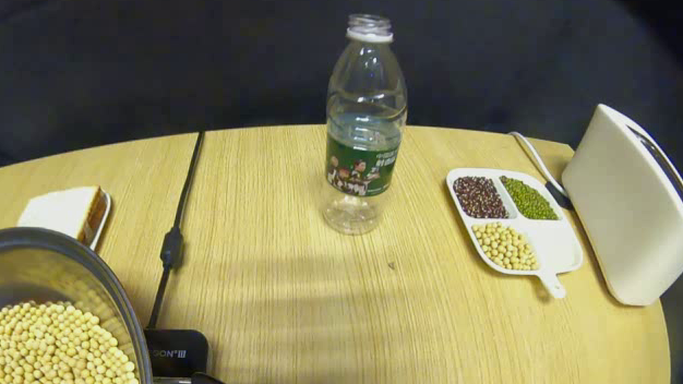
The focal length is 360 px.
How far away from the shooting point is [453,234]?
40.0 cm

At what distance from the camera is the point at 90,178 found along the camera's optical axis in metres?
0.454

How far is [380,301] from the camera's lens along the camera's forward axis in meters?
0.324

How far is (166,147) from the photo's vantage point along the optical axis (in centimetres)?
51.5

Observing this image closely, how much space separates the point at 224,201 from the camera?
423 millimetres

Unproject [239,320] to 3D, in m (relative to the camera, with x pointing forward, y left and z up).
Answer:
(0.294, 0.089, -0.130)

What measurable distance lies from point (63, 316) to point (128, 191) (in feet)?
0.967

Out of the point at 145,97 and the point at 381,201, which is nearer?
the point at 381,201

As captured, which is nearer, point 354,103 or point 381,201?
point 354,103

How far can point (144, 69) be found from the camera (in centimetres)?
49.3

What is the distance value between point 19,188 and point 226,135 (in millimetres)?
378

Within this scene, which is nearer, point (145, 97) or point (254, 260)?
point (254, 260)

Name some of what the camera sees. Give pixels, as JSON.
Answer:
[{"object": "plastic water bottle", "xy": [366, 123]}, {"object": "black cord", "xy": [175, 235]}, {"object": "white tray", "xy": [515, 223]}, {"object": "white toaster", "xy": [631, 206]}]

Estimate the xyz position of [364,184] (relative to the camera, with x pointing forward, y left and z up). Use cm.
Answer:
(33.4, -2.2, 0.8)

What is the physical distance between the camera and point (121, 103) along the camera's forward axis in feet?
1.734

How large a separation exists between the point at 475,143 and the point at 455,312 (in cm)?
34.5

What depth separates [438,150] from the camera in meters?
0.538

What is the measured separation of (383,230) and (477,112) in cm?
39.8
